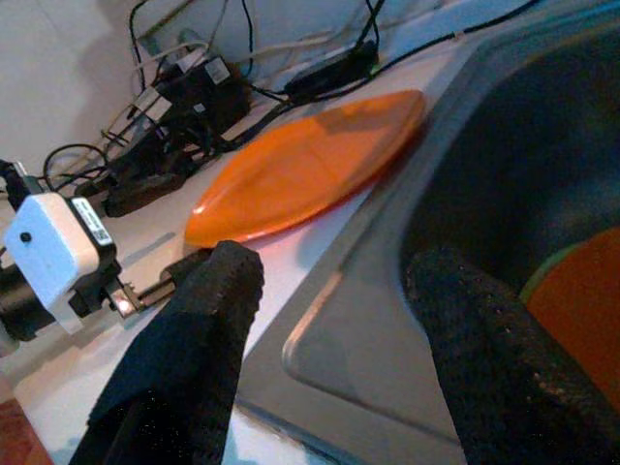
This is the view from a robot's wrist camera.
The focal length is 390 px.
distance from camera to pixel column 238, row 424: 167 millimetres
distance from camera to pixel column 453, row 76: 375 millimetres
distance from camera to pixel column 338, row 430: 137 millimetres
